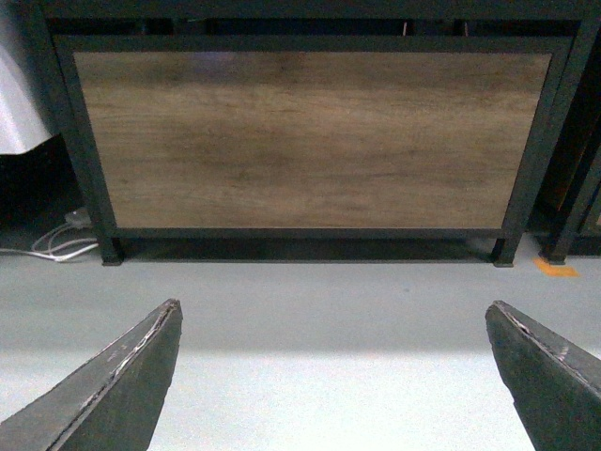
Operator: How far off is the surface at (196, 144) from the surface at (310, 88)?
Robot: 0.262 m
Operator: Can you tell how far the surface at (471, 98) is from the camera?
Robot: 0.739 m
Operator: Seen from the camera, which is farther off, the surface at (310, 88) or the surface at (573, 349)?
Robot: The surface at (310, 88)
Operator: Range to the surface at (200, 195)?
Robot: 0.851 m
Operator: distance camera the surface at (267, 226)
Robot: 0.895 m
Operator: Compute the depth of the surface at (93, 277) in camera coordinates.
Robot: 0.918 m
Operator: How much distance separates the camera from the surface at (196, 144)?
Robot: 0.786 m
